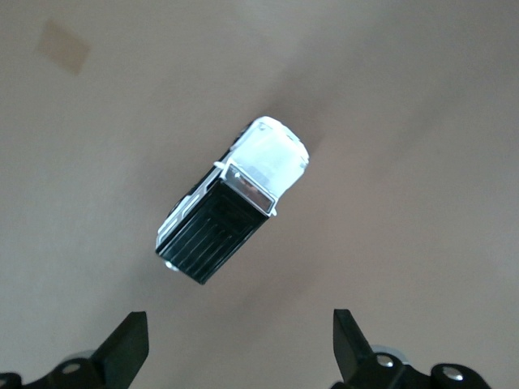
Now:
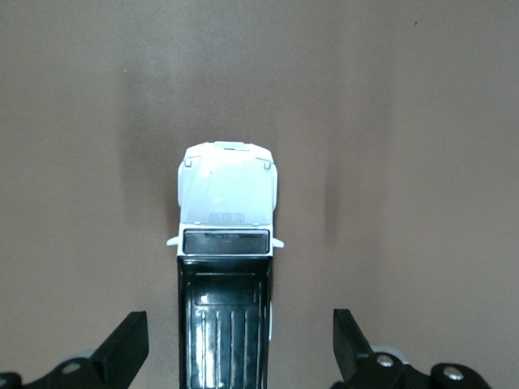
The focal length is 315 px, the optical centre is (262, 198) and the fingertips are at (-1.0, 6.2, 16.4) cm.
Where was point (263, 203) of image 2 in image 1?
[283, 183]
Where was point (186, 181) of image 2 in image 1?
[252, 137]
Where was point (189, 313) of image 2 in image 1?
[200, 212]
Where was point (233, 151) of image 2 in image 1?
[291, 141]
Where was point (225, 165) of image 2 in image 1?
[281, 146]
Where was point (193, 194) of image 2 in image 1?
[250, 148]
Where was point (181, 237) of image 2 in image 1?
[226, 167]
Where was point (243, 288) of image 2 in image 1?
[240, 222]
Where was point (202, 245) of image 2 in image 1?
[234, 180]
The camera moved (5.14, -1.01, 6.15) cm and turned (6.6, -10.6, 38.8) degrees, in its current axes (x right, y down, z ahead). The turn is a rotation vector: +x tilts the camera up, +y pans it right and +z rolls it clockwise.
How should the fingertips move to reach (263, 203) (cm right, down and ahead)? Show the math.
In image 1: (283, 183)
Lens distortion: small
With the camera's turn undone = (283, 183) rotated by (-6.6, 10.6, -38.8) degrees = (336, 187)
Parallax in x = 336 - 263 = 73 px
Pixels from centre = 336 - 262 = 74 px
Depth = (focal length * move right - pixels from centre * move ahead) / parallax = (315 * 5.14 - 74 * 6.15) / 73 = (1619.1 - 455.1) / 73 = 1164 / 73 = 15.9 cm
Right of the camera = (x - centre x) * depth / focal length = (263 - 262) * 15.9 / 315 = 0.1 cm
Down from the camera = (y - centre y) * depth / focal length = (203 - 198) * 15.9 / 315 = 0.3 cm
From the fingertips = (right, down, depth) - fingertips = (0.1, 0.3, 15.9) - (-1.0, 6.2, 16.4) = (1.1, -5.9, -0.5) cm
Between the fingers? no
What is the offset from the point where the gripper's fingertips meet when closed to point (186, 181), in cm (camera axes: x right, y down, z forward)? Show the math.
In image 1: (252, 137)
Lens distortion: small
With the camera's turn undone = (252, 137) rotated by (-6.6, 10.6, -38.8) degrees = (282, 172)
Parallax in x = 282 - 186 = 96 px
Pixels from centre = 282 - 262 = 20 px
Depth = (focal length * move right - pixels from centre * move ahead) / parallax = (315 * 5.14 - 20 * 6.15) / 96 = (1619.1 - 123) / 96 = 1496.1 / 96 = 15.6 cm
Right of the camera = (x - centre x) * depth / focal length = (186 - 262) * 15.6 / 315 = -3.8 cm
Down from the camera = (y - centre y) * depth / focal length = (181 - 198) * 15.6 / 315 = -0.8 cm
From the fingertips = (right, down, depth) - fingertips = (-3.8, -0.8, 15.6) - (-1.0, 6.2, 16.4) = (-2.8, -7.0, -0.8) cm
Between the fingers? no
